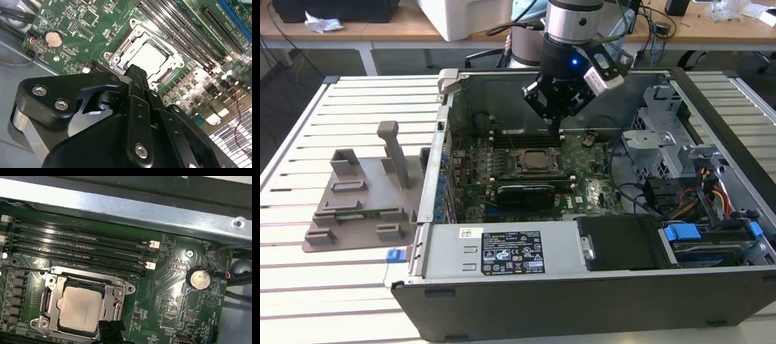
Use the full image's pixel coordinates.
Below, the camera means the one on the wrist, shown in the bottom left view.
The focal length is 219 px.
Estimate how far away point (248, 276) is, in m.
0.23
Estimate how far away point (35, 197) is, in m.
0.08
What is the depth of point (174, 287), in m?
0.23
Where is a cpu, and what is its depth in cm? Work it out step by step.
Pixel: (79, 306)
Edges: (74, 330), (82, 287)
Size in pixels = sqrt((82 - 74)^2 + (330 - 287)^2) = 44 px
Physical size ≈ 4.5 cm
Depth = focal length * physical size / size in pixels = 219 * 4.5 / 44 = 22.4 cm
